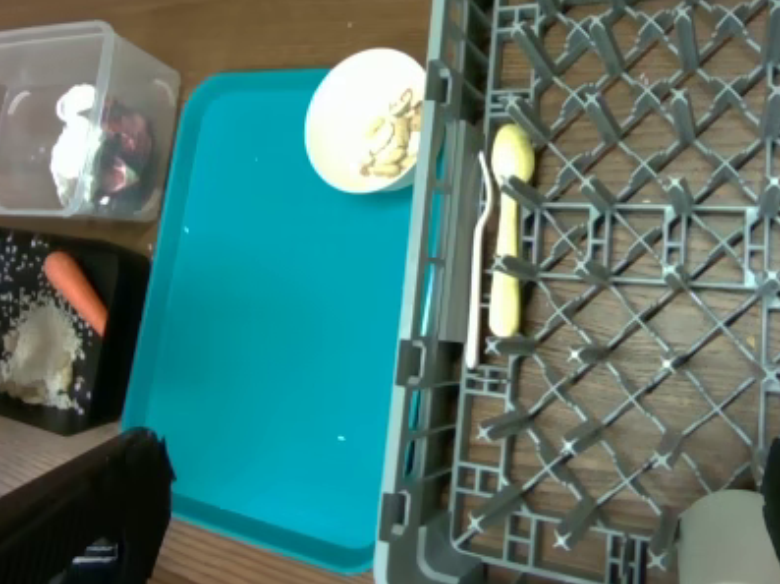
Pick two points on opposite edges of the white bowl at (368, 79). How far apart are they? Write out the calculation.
Physical span ≈ 11.8 cm
Opposite edges: (354, 193), (371, 51)
Apparent span = √((371 − 354)² + (193 − 51)²) = 143 px
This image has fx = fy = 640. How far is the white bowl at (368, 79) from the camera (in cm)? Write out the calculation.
Distance = focal length × physical span / apparent span = 640 × 11.8 / 143 = 52.8 cm
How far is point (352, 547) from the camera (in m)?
0.49
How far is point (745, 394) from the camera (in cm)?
40.3
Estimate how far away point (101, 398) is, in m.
0.60
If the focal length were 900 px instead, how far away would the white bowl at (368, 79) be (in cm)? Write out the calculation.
Distance = focal length × physical span / apparent span = 900 × 11.8 / 143 = 74.3 cm
